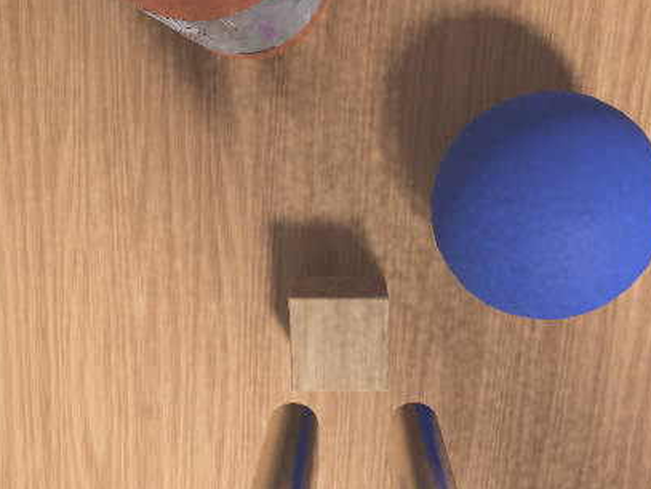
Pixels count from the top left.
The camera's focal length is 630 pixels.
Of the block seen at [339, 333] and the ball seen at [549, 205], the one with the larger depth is the block.
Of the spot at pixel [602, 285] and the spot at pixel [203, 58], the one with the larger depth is the spot at pixel [203, 58].
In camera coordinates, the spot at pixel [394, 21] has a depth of 208 millimeters.
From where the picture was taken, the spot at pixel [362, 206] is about 219 millimeters away.
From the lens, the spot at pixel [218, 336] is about 229 millimeters away.
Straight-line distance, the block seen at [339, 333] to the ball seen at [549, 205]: 76 millimeters.
